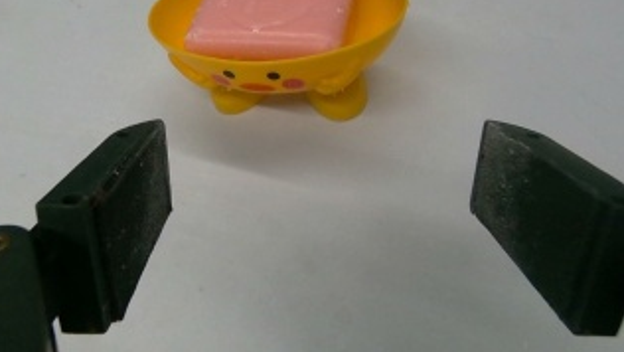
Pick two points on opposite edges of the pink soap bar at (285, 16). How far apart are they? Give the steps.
Actual size ≈ 7.5 cm
Edge pixels: (192, 16), (348, 16)
Apparent size = 348 - 192 = 156 px
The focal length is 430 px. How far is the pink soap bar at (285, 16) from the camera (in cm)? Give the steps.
Depth = focal length × actual size / apparent size = 430 × 7.5 / 156 = 20.7 cm
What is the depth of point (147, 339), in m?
0.18
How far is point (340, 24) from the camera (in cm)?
19.0
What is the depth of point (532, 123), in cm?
19.8
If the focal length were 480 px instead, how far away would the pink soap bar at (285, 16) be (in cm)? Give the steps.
Depth = focal length × actual size / apparent size = 480 × 7.5 / 156 = 23.1 cm
